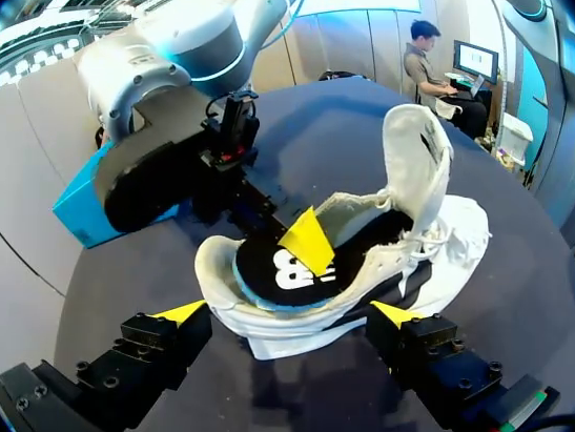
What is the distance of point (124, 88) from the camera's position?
0.119 meters

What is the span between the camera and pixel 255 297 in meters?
0.129

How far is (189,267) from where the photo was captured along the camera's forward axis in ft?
0.914

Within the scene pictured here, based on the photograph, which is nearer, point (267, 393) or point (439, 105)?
point (267, 393)

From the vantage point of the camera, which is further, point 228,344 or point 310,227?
point 228,344

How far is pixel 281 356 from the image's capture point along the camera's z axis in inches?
6.91

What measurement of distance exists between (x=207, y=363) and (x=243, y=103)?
9.18 inches

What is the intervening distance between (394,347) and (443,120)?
58.7cm

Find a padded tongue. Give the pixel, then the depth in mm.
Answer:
[418,163], 117 mm

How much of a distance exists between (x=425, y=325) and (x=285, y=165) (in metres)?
0.363

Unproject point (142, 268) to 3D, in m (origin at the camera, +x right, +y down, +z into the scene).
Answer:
(-0.232, 0.083, 0.294)

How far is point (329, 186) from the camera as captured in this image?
1.084ft

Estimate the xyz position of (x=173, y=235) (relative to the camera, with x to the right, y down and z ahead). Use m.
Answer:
(-0.186, 0.032, 0.330)

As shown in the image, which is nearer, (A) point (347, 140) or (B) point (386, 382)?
(B) point (386, 382)

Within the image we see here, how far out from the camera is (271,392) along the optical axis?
0.155 metres

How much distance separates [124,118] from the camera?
0.441ft

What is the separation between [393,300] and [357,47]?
2.238 meters

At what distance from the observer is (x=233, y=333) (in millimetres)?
204
